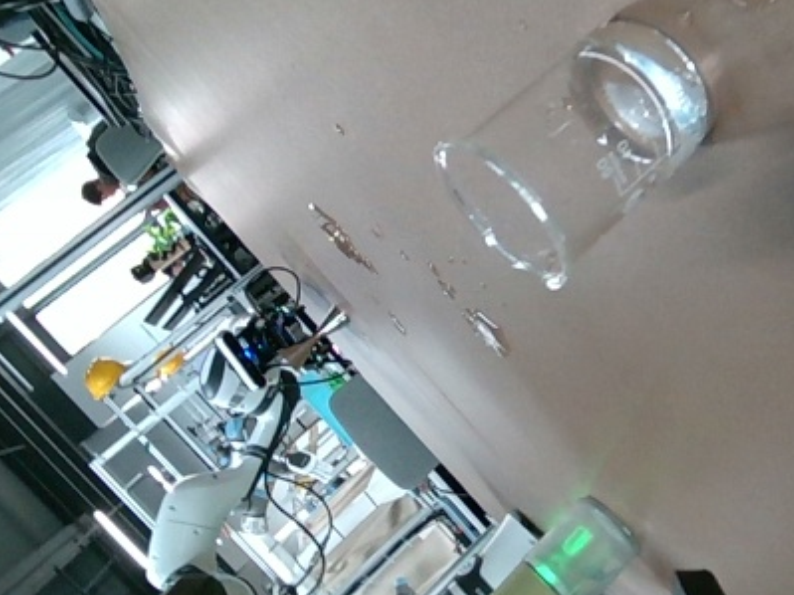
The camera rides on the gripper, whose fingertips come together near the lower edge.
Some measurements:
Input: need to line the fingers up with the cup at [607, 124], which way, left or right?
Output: Right.
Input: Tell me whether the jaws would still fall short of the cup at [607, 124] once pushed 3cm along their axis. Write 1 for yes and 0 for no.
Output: 1
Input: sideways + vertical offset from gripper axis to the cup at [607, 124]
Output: Right by 3.8cm / up by 10.0cm.
